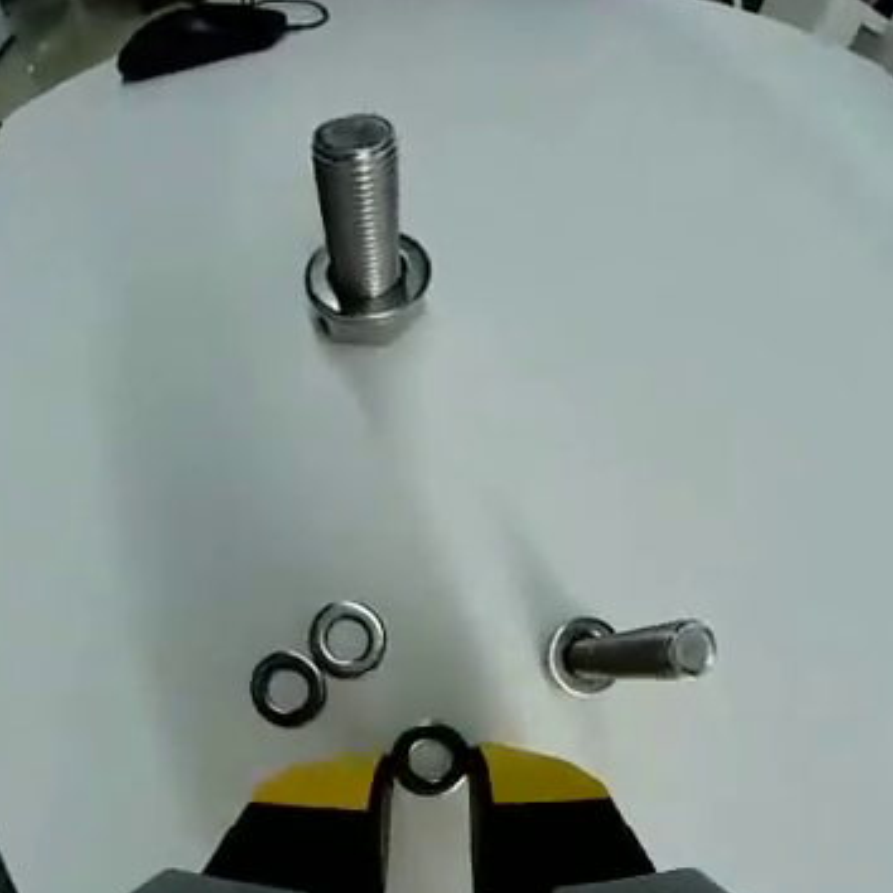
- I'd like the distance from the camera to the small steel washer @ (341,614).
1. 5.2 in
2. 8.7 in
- 1. 5.2 in
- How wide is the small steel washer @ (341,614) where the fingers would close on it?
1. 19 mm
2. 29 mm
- 1. 19 mm
